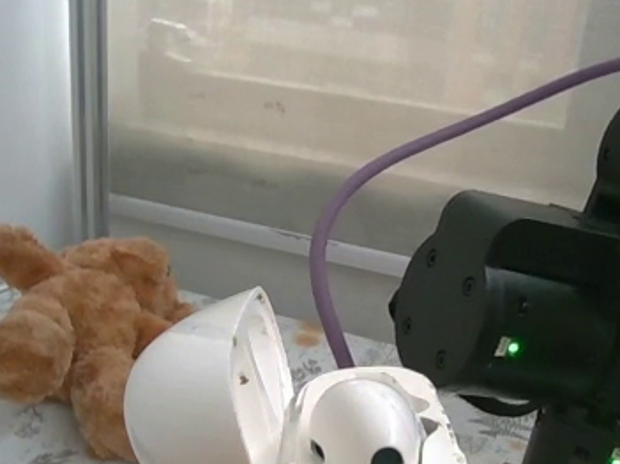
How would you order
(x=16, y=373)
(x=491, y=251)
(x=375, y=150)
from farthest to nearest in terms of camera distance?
(x=375, y=150)
(x=16, y=373)
(x=491, y=251)

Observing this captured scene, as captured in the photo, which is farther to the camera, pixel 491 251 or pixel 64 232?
pixel 64 232

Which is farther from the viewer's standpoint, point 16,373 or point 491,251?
point 16,373

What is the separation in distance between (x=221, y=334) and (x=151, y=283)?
61.6 centimetres

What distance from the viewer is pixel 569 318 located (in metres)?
0.225

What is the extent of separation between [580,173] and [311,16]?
13.93 inches

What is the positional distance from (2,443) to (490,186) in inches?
21.56

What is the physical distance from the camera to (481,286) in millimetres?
217

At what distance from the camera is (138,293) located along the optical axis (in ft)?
2.195

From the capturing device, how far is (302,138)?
86.5 cm

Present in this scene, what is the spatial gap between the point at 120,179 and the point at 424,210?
1.401 ft

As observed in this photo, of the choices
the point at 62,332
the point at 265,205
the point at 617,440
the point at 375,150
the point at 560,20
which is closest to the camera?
the point at 617,440

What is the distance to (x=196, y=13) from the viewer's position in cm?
88.1

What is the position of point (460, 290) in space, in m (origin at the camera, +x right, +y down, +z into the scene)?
(0.050, 0.019, 0.227)

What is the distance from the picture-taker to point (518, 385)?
0.736 ft

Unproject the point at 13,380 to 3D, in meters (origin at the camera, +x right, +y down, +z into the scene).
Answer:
(-0.194, 0.098, 0.468)

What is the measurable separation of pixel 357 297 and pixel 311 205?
129 mm

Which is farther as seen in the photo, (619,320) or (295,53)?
(295,53)

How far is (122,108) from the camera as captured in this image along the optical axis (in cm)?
95.5

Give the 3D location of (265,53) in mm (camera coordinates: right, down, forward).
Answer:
(-51, -211, 859)

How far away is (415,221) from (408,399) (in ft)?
2.484

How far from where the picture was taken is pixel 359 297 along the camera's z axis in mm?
874

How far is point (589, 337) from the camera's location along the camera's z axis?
0.229m
